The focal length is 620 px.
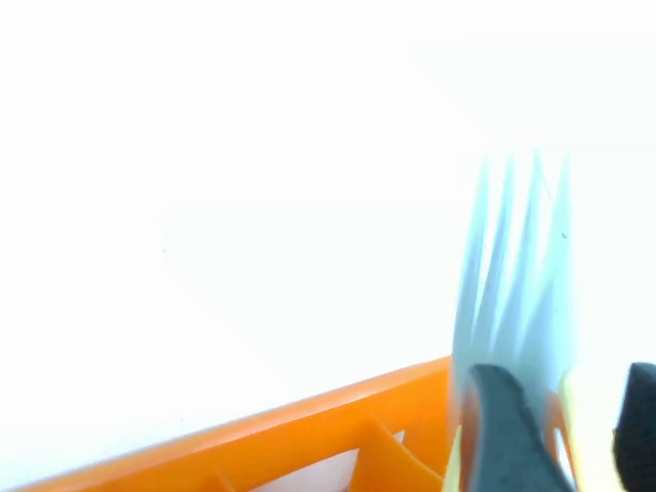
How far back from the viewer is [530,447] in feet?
0.268

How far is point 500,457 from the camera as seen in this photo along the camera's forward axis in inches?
3.13

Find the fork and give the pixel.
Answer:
(518,268)

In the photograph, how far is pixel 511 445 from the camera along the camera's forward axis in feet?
0.270

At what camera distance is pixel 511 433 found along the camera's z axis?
0.085 m

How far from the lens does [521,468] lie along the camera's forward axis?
77mm
